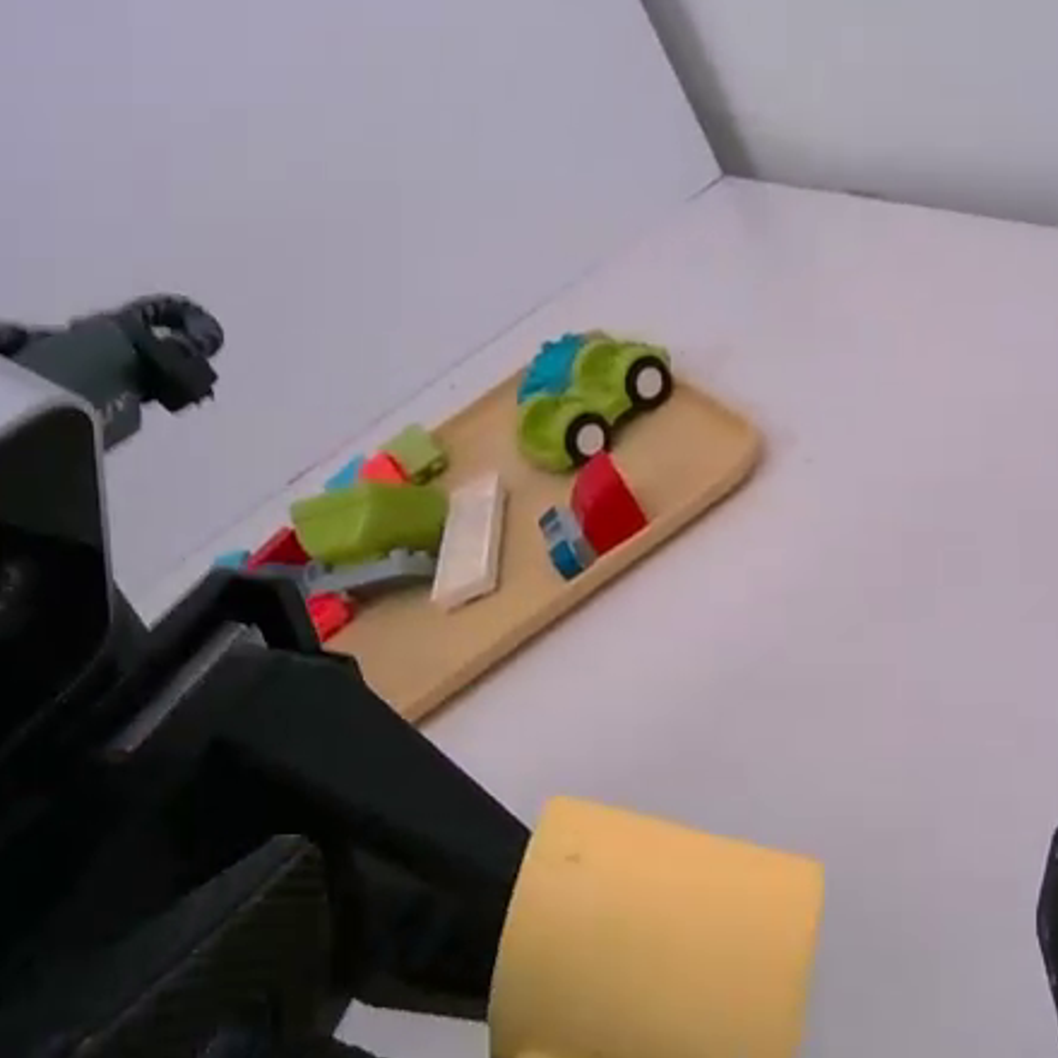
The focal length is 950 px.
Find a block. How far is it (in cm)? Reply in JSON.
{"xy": [660, 946], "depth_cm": 9.6}
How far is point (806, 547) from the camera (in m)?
0.39
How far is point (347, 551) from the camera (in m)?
0.49
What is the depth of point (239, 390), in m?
0.70
